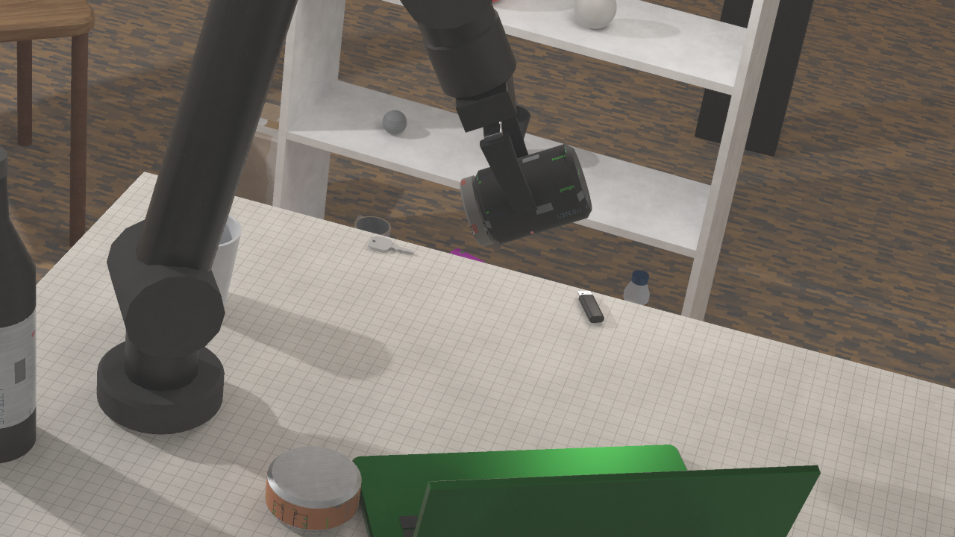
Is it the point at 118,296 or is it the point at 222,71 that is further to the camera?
the point at 118,296

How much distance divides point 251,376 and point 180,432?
4.59 inches

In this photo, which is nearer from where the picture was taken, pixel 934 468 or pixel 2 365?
pixel 2 365

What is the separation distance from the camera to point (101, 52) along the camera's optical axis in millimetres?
3982

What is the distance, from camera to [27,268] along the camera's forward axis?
157.8 centimetres

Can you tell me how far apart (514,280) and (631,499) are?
1.965 feet

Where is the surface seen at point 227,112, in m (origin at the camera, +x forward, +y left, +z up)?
(1.578, 0.214, 0.134)

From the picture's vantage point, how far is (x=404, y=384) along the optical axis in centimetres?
183.8

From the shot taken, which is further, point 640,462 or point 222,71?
point 640,462

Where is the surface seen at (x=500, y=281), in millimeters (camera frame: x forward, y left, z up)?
(2018, -25, -14)

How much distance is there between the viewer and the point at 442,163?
10.263ft

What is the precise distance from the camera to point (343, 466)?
1.664 metres

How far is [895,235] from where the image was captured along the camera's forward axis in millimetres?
3764

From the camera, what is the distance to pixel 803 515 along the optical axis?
174.6 cm

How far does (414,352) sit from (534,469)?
22.0 centimetres

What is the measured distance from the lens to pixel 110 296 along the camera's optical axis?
6.231 feet

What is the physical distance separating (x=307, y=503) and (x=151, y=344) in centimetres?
20.7
